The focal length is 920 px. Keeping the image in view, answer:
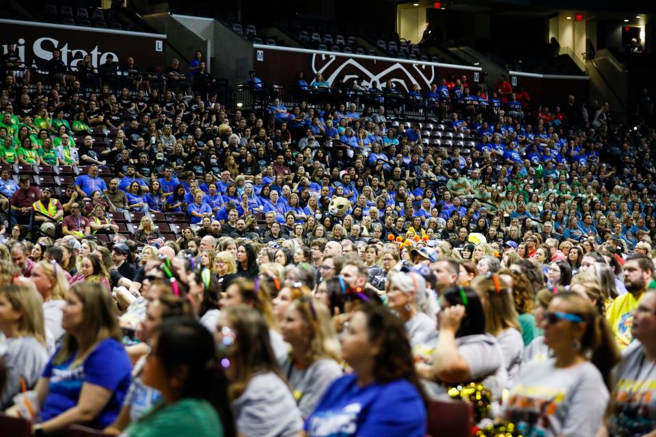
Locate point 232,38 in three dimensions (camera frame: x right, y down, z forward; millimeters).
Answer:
(-2372, -4481, 22797)

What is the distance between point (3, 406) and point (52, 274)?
185 cm

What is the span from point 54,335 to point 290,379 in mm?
2141

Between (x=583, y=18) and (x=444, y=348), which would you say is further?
(x=583, y=18)

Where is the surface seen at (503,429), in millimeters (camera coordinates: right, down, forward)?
(809, 977, 4230)

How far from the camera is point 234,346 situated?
11.9ft

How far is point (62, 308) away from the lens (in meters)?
4.40

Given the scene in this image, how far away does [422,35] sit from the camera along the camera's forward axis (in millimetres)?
29172

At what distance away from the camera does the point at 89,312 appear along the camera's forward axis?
4.27 meters

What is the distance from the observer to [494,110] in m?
24.2

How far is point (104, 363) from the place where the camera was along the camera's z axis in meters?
4.10

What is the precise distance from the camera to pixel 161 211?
588 inches

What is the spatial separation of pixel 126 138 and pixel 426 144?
25.5ft

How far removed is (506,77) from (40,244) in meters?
19.3

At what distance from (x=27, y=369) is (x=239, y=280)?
128 centimetres

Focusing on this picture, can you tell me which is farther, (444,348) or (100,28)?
(100,28)

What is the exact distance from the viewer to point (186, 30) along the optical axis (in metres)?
22.5

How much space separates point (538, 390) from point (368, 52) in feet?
70.4

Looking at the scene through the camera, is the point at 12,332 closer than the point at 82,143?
Yes

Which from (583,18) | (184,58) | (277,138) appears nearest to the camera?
(277,138)

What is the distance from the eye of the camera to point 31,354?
4.55 meters

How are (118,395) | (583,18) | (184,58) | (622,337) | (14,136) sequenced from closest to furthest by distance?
1. (118,395)
2. (622,337)
3. (14,136)
4. (184,58)
5. (583,18)

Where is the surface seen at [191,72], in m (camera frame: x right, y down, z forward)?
(-3.01, -3.24, 20.25)
